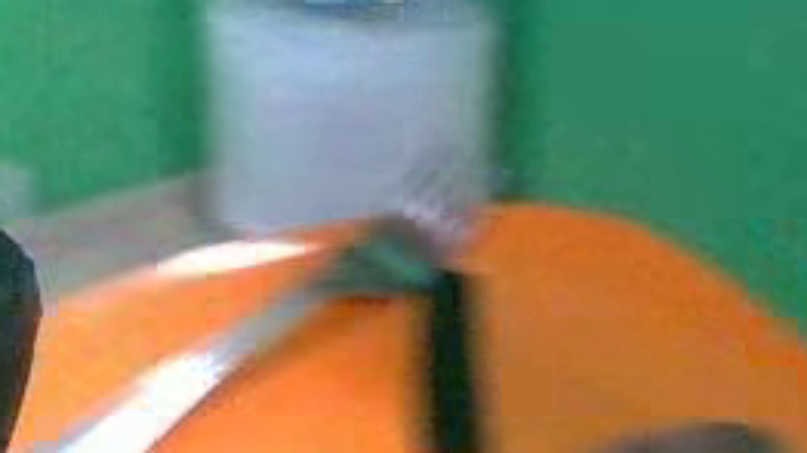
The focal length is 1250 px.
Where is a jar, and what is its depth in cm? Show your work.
Location: (349, 29)
Edges: (203, 20), (493, 13)
Span in pixels = √((493 - 203)² + (20 - 13)²) = 290 px
Actual span ≈ 9.8 cm
Depth = focal length · actual span / span in pixels = 1250 · 9.8 / 290 = 42.2 cm
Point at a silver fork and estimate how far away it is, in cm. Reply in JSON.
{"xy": [405, 248], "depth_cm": 36.6}
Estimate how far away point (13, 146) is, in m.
0.461
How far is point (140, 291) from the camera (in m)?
0.342
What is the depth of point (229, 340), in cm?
32.8
